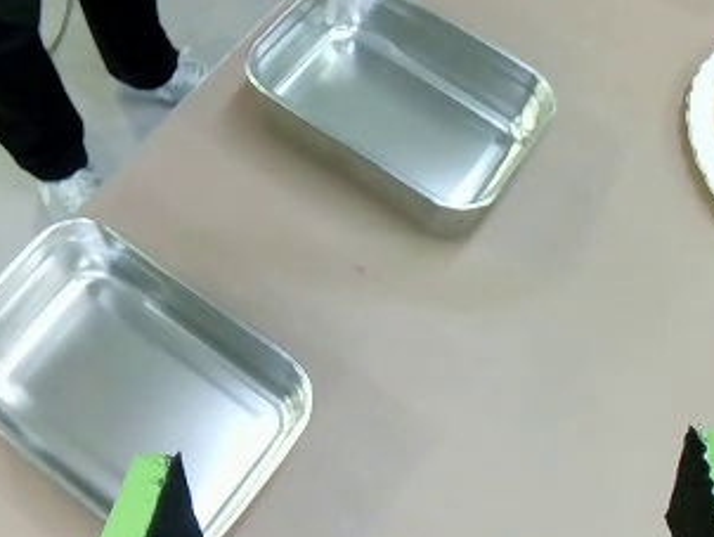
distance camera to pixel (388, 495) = 19.0 inches
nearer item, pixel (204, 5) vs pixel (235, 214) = pixel (235, 214)
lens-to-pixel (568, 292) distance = 21.5 inches
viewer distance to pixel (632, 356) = 21.0 inches
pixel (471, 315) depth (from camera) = 21.0 inches
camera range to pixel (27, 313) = 18.7 inches
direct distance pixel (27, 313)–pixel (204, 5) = 54.7 inches
